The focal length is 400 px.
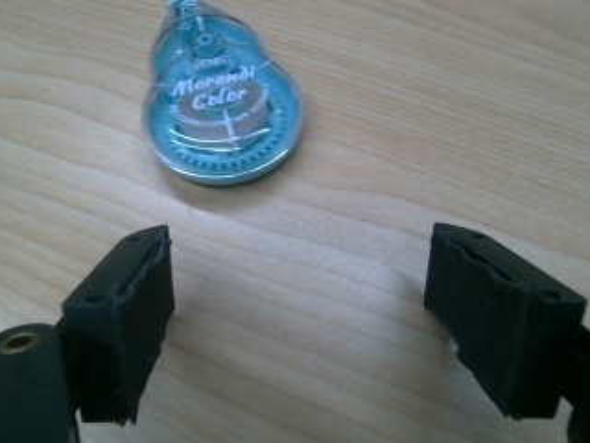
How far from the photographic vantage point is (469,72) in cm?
15.4

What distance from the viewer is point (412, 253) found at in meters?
0.118

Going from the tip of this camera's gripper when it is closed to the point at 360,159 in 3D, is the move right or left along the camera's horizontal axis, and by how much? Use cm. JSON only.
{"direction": "right", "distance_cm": 2.1}

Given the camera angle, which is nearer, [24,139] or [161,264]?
[161,264]

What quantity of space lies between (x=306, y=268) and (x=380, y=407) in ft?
0.129

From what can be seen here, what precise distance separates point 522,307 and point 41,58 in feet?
0.594

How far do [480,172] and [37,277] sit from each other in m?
0.139

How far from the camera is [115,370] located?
2.40 inches

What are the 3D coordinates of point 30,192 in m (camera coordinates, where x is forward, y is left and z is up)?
(0.123, 0.086, 0.009)

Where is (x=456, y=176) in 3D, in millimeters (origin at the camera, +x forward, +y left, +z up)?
(132, -51, 14)

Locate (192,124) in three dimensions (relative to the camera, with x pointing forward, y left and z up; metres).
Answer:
(0.118, 0.031, 0.029)

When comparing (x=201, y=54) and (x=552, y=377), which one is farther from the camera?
(x=201, y=54)

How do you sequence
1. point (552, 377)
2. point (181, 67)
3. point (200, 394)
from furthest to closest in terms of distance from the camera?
point (181, 67) → point (200, 394) → point (552, 377)

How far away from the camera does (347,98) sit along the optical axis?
0.146 metres

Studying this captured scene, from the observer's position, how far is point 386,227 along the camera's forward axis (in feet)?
0.399

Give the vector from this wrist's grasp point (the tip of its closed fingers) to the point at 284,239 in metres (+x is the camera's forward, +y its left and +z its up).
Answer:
(0.006, 0.003, 0.001)

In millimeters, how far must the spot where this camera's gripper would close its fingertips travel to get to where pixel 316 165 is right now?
32

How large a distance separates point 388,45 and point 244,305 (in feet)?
0.385

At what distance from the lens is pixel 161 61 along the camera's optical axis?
134mm

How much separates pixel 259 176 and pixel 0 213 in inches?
3.24

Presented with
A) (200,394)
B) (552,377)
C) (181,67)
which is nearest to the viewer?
(552,377)

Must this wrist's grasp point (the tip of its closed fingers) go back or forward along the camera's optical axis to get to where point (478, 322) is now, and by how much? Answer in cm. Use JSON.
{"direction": "back", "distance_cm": 3.6}

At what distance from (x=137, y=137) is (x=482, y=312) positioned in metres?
0.116

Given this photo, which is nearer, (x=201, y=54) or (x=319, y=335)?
(x=319, y=335)

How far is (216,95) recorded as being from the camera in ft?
0.398

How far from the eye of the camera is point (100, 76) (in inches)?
5.85

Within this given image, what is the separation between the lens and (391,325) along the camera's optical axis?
0.108 m
